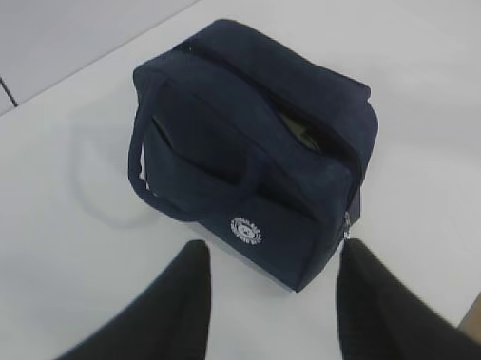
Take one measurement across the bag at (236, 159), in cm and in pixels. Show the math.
Real span: about 17.5 cm
Edges: (200, 222), (298, 55)
Span in the image = sqrt((298 - 200)^2 + (222 - 55)^2) = 194 px
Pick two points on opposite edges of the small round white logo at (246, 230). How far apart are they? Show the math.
Real span: about 3.4 cm
Edges: (232, 219), (260, 242)
Span in the image = sqrt((260 - 232)^2 + (242 - 219)^2) = 36 px
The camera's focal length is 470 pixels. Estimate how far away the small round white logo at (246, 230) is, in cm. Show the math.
Depth = focal length * real span / span in the image = 470 * 3.4 / 36 = 44.4 cm
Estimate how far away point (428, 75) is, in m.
0.661
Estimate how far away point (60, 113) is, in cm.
59.1
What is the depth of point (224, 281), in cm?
47.0
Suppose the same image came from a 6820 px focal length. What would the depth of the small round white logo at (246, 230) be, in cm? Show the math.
Depth = focal length * real span / span in the image = 6820 * 3.4 / 36 = 644.1 cm
